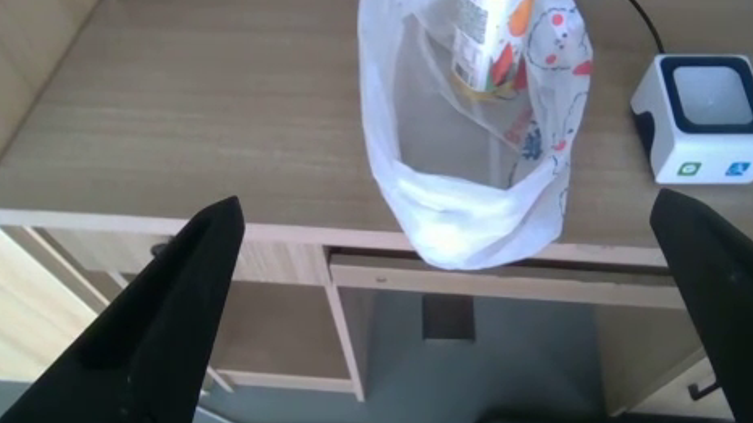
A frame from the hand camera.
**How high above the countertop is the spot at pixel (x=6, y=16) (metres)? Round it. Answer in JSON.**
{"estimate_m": 0.07}

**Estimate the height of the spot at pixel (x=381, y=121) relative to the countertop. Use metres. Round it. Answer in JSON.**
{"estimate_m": 0.10}

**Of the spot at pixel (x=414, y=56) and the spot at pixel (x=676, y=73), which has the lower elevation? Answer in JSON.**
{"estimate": "spot at pixel (x=414, y=56)"}

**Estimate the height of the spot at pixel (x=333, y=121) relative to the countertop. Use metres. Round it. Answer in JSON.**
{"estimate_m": 0.00}

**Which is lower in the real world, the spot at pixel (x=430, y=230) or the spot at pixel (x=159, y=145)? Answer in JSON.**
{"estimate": "spot at pixel (x=159, y=145)"}

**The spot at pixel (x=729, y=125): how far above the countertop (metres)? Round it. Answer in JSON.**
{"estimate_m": 0.06}

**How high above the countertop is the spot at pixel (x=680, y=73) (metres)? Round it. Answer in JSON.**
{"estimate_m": 0.06}

